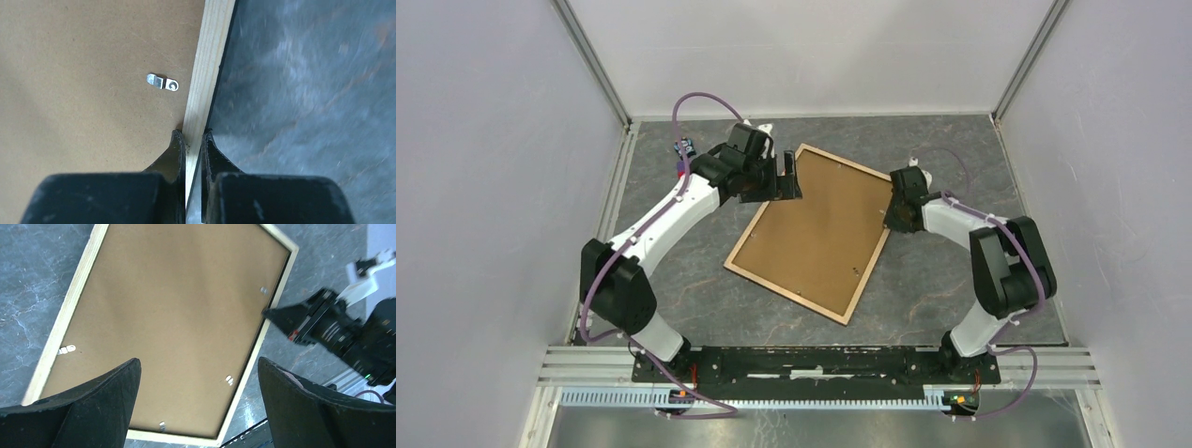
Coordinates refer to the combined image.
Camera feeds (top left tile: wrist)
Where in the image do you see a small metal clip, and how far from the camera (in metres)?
(163, 83), 0.134 metres

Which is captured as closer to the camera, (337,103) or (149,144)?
(337,103)

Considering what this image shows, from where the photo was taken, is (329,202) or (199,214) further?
(199,214)

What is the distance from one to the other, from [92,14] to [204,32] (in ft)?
0.247

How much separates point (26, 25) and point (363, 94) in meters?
0.231

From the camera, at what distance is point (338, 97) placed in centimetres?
12.2

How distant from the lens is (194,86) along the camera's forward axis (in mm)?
132

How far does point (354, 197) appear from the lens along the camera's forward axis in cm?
14.5

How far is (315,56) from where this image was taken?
0.383 feet

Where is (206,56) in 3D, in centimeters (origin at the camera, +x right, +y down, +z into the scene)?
(0.6, -3.4, 12.2)

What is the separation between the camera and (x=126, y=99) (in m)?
0.148

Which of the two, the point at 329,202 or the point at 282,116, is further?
the point at 282,116

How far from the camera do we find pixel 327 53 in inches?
4.52

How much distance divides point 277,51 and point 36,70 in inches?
7.25

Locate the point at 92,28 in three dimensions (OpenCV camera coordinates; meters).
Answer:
(-0.070, -0.057, 0.135)

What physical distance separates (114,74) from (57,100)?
67mm

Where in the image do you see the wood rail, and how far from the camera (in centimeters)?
[210,60], 12.1 centimeters

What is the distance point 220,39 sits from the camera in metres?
0.114

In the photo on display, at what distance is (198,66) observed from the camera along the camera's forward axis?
0.127 m
